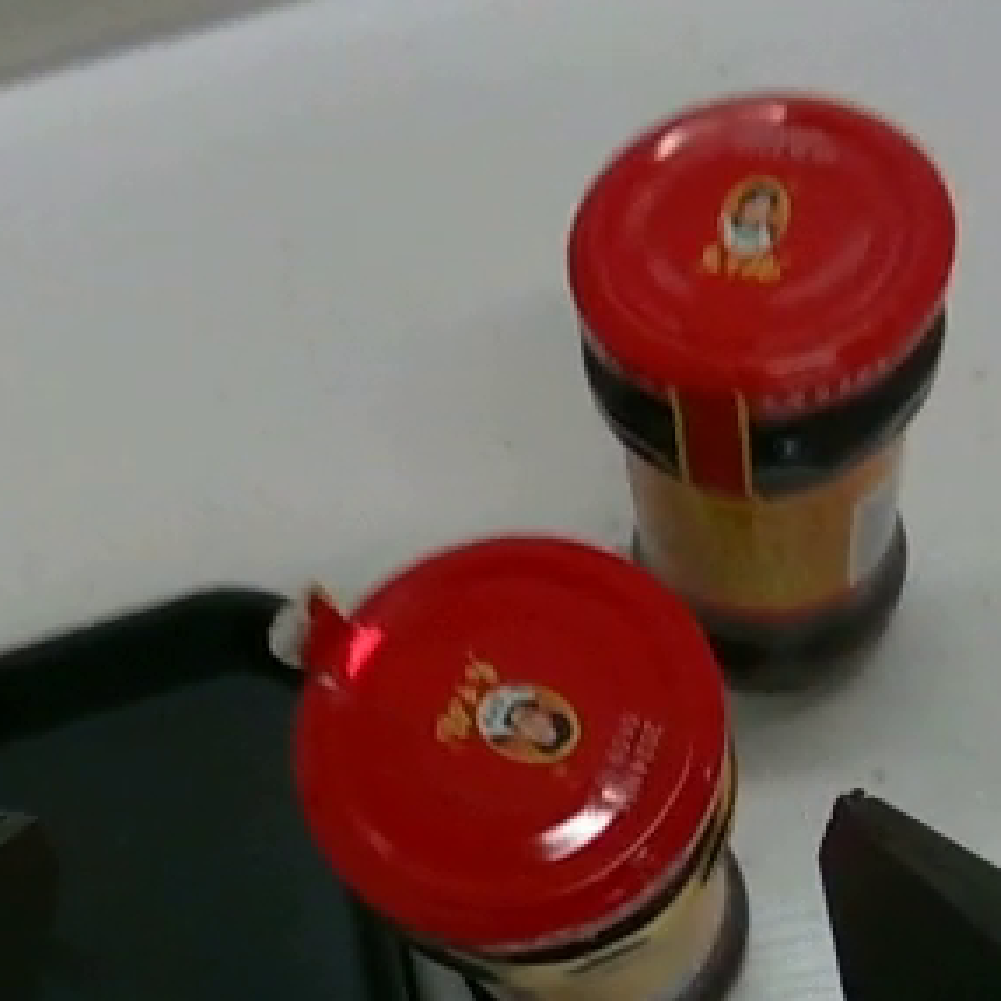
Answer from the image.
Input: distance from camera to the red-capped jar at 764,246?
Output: 0.234 m
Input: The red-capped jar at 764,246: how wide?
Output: 0.059 m
